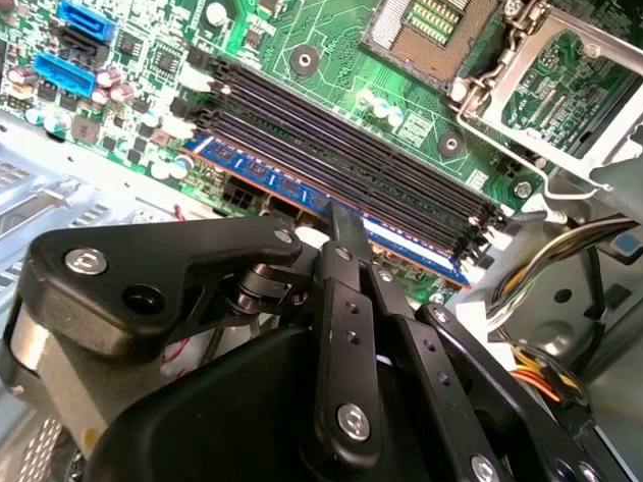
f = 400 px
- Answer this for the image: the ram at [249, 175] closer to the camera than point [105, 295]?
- No.
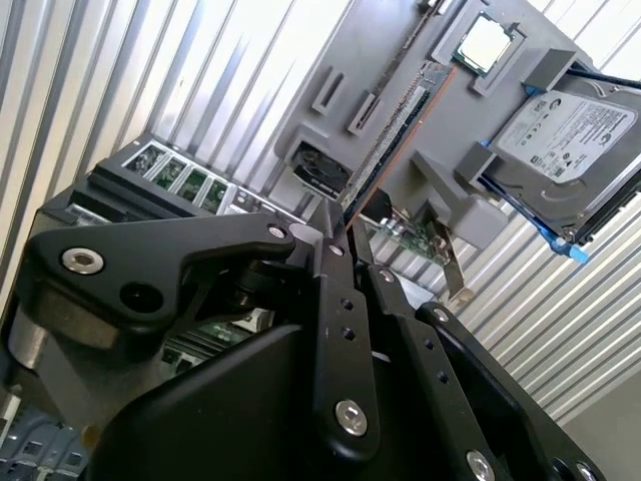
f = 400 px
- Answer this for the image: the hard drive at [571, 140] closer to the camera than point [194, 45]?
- Yes.
